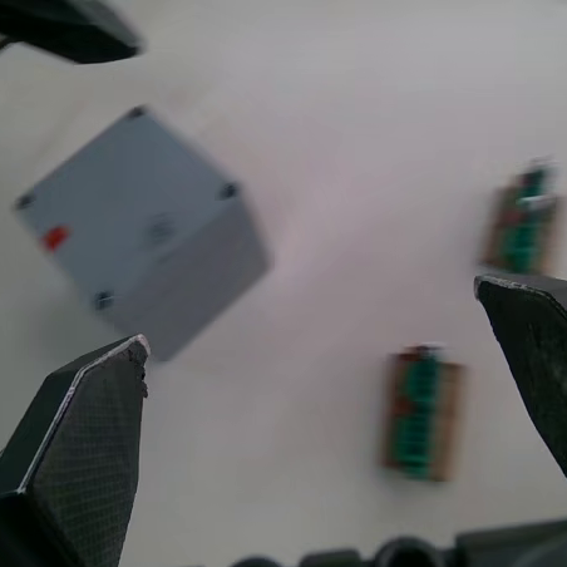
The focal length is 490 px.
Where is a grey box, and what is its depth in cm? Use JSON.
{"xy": [143, 227], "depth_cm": 17.4}
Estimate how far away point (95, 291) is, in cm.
16.6
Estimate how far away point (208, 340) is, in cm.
21.4
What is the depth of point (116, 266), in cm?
16.8
